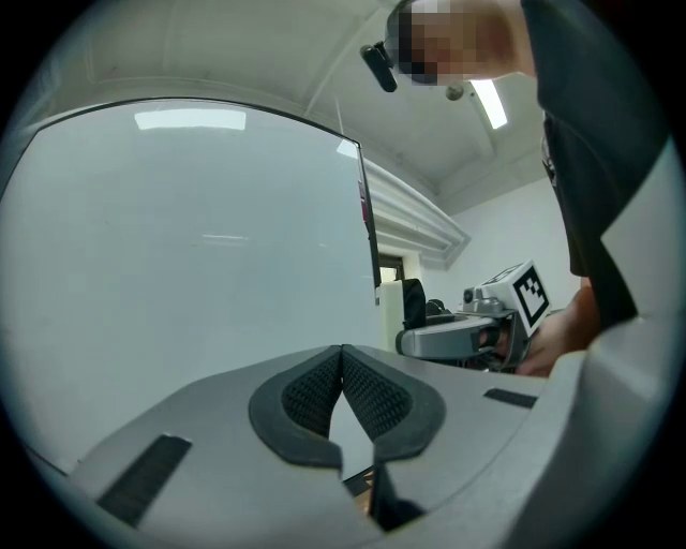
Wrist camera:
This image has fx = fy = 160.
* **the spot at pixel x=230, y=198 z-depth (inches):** 8.9
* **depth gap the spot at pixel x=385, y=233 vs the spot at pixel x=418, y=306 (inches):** 66.6
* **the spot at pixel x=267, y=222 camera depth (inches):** 10.0
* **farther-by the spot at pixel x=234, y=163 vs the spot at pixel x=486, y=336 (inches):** 4.6
